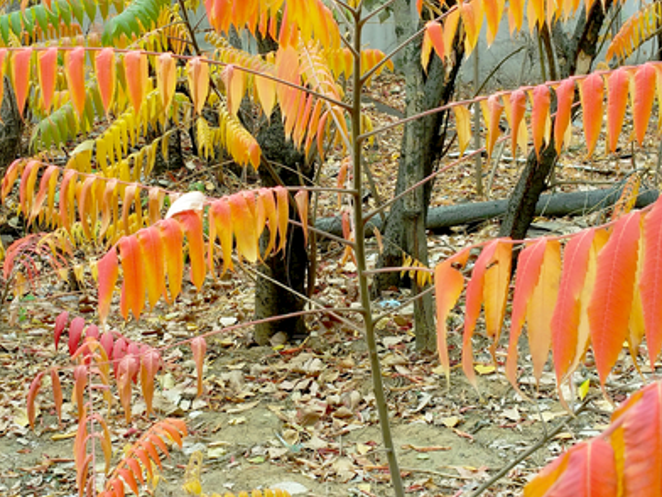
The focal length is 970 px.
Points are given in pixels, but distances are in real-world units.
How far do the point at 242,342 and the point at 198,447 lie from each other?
1.16 meters

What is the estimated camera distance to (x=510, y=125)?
7.99ft

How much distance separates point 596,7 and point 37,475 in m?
3.46

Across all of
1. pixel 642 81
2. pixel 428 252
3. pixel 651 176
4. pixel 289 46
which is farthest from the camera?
pixel 651 176

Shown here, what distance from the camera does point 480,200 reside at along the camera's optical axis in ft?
22.9

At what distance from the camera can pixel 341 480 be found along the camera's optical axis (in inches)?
170

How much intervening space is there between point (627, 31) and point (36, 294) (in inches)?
158

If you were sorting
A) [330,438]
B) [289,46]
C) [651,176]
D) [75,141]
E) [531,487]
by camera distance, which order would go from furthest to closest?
1. [75,141]
2. [651,176]
3. [330,438]
4. [289,46]
5. [531,487]

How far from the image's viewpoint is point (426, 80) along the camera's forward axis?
4921 mm

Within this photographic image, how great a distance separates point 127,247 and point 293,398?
2.84 m

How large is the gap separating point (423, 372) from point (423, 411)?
0.31m

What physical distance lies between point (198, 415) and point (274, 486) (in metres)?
0.80

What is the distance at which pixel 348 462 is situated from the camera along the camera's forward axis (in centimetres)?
447

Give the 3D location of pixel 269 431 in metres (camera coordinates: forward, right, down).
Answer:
(4.72, -0.29, 0.88)

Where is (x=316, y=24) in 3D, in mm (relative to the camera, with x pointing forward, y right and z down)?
(2632, -38, -612)

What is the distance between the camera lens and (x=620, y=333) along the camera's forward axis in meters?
1.24

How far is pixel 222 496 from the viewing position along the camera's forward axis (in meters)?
3.83

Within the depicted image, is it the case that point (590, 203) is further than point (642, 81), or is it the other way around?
point (590, 203)

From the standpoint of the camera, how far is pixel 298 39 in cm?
317

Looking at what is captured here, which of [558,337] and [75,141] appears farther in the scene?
[75,141]

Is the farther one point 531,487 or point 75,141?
point 75,141

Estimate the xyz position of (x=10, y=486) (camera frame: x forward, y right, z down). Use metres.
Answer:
(4.41, -1.42, 1.05)

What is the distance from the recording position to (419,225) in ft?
17.0
